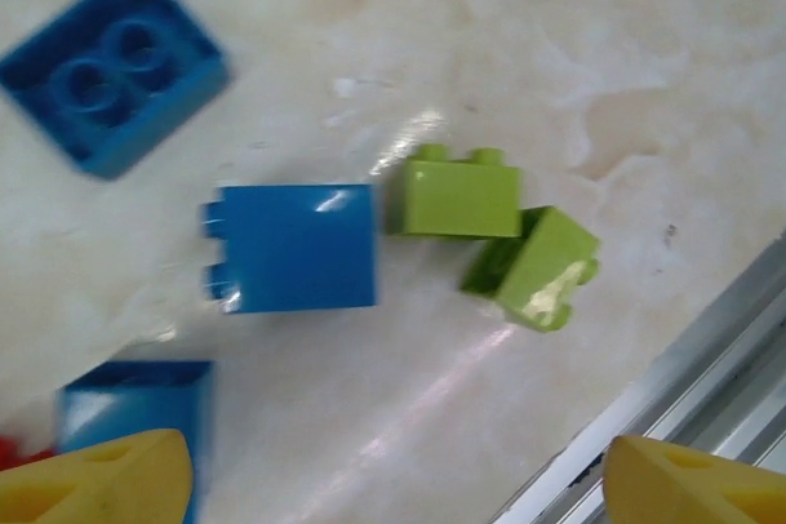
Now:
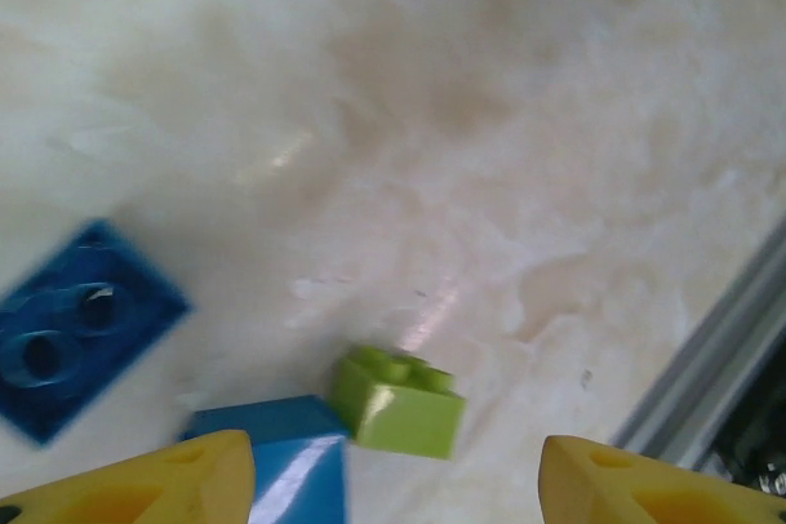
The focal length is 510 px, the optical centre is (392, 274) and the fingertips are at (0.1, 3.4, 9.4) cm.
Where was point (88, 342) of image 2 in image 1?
[129, 76]
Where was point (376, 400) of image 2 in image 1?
[418, 169]
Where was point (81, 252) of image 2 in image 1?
out of view
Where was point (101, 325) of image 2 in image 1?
[140, 62]
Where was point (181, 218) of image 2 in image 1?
[227, 4]
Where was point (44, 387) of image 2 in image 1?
[90, 113]
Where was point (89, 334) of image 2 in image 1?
[130, 70]
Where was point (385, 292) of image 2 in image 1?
[432, 102]
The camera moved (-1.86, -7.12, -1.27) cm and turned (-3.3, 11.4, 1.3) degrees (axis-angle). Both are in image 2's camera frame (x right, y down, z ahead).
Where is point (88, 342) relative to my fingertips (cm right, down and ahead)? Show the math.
Match in image 1: (129, 76)
Lens distortion: small
Corrected for the turn = (129, 76) rotated by (3.3, -11.4, -1.3) degrees = (-32, 18)
Parallax in y = 18 - 342 = -324 px
Pixels from centre = 18 - 274 = -256 px
Depth = (focal length × move down - pixels from centre × move ahead) / parallax = (510 × (-7.12) - (-256) × (-1.27)) / (-324) = (-3631.2 - 325.12) / (-324) = -3956.32 / (-324) = 12.2 cm
Right of the camera = (x - centre x) × depth / focal length = (88 - 392) × 12.2 / 510 = -7.3 cm
Down from the camera = (y - centre y) × depth / focal length = (342 - 274) × 12.2 / 510 = 1.6 cm
Offset = (right, down, depth) - fingertips = (-7.3, 1.6, 12.2) - (0.1, 3.4, 9.4) = (-7.4, -1.8, 2.8) cm
Between the fingers? no
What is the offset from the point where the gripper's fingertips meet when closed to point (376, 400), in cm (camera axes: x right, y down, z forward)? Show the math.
Match in image 1: (418, 169)
Lens distortion: small
Corrected for the turn = (418, 169) rotated by (3.3, -11.4, -1.3) degrees = (313, 137)
Parallax in y = 137 - 400 = -263 px
Pixels from centre = 137 - 274 = -137 px
Depth = (focal length × move down - pixels from centre × move ahead) / parallax = (510 × (-7.12) - (-137) × (-1.27)) / (-263) = (-3631.2 - 173.99) / (-263) = -3805.19 / (-263) = 14.5 cm
Right of the camera = (x - centre x) × depth / focal length = (376 - 392) × 14.5 / 510 = -0.5 cm
Down from the camera = (y - centre y) × depth / focal length = (400 - 274) × 14.5 / 510 = 3.6 cm
Offset = (right, down, depth) - fingertips = (-0.5, 3.6, 14.5) - (0.1, 3.4, 9.4) = (-0.6, 0.2, 5.1) cm
Between the fingers? no
